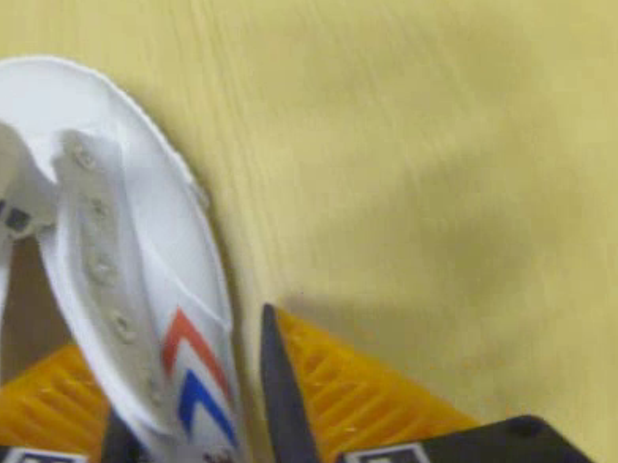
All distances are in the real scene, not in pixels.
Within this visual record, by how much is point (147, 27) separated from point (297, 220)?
12.1 centimetres

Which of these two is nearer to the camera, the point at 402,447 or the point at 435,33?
the point at 402,447

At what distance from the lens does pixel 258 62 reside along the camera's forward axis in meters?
0.21

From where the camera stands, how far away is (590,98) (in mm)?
220

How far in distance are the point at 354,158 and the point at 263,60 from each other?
6.3cm

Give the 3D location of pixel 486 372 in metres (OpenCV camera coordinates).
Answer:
(0.070, 0.066, 0.191)

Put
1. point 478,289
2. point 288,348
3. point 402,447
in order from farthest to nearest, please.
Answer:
point 478,289, point 288,348, point 402,447

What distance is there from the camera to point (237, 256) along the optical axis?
0.626ft

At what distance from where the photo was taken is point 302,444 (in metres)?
0.10

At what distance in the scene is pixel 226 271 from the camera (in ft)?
0.62

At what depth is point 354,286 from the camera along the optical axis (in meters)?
0.19

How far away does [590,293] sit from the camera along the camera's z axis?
0.659 feet

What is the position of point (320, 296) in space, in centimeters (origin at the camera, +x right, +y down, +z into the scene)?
(0.5, 2.8, 19.1)

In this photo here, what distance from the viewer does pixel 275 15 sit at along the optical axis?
0.22 metres

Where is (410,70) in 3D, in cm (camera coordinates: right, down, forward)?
(4.6, -7.8, 21.4)

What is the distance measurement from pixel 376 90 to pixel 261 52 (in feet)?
0.18

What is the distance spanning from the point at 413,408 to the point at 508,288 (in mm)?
107

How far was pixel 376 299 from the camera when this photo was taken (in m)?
0.19

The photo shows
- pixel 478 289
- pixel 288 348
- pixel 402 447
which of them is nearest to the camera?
pixel 402 447

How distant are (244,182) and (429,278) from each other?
0.08 metres

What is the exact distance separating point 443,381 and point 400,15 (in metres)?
0.18

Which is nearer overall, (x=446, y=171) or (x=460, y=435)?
(x=460, y=435)

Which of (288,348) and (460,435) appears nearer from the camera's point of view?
(460,435)
